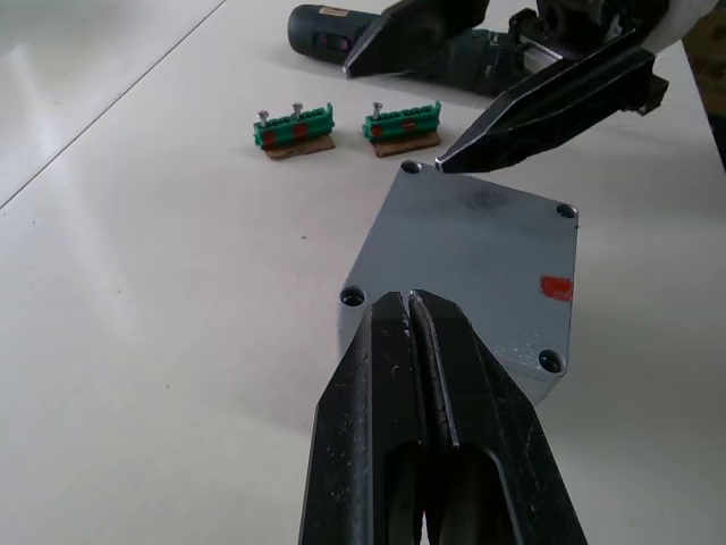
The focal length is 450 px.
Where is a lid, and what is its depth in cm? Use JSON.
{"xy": [471, 267], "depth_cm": 15.3}
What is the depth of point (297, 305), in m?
0.205
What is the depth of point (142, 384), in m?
0.179
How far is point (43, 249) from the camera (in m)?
0.219
